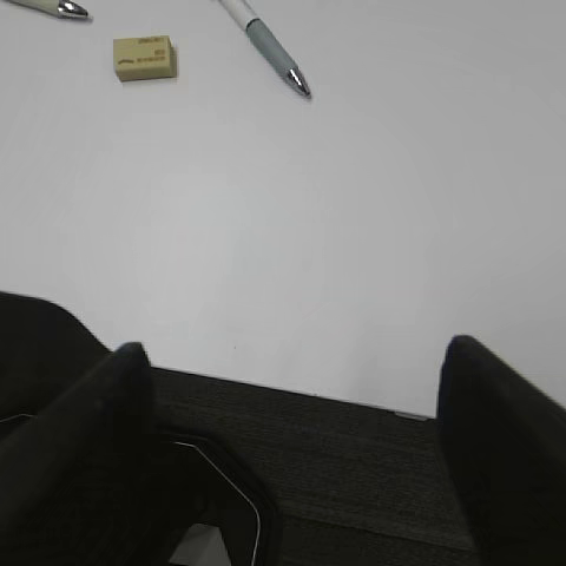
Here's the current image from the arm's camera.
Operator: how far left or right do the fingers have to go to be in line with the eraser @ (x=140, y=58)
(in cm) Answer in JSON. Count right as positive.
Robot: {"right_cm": -8}
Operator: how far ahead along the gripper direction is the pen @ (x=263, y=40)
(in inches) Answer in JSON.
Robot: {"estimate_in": 10}
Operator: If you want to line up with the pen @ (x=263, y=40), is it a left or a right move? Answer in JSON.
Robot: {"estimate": "left"}
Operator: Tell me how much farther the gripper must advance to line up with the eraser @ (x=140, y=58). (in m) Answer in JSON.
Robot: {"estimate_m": 0.25}
